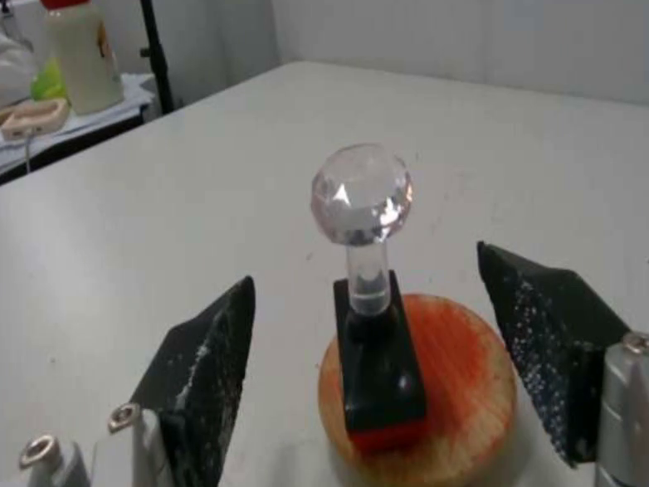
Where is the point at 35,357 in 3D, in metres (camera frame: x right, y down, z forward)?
(-0.159, 0.047, 0.229)

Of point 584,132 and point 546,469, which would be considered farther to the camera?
point 584,132

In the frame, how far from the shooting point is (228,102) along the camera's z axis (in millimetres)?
502

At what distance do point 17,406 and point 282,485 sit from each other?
0.145 metres

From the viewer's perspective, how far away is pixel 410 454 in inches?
5.14

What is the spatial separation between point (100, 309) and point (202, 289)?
0.064 m

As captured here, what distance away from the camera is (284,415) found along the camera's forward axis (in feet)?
0.574

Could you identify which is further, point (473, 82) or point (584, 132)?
point (473, 82)

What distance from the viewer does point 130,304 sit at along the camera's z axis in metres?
0.248

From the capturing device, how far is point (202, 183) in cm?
35.0

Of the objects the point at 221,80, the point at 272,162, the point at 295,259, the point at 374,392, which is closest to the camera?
the point at 374,392

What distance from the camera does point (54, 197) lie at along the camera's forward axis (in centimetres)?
38.5

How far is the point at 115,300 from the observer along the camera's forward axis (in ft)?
0.831

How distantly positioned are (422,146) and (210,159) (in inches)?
7.74

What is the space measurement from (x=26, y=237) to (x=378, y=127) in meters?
0.301

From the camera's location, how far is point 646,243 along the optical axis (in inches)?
7.80

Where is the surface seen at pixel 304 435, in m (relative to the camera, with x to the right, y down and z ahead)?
(-0.008, 0.058, 0.166)
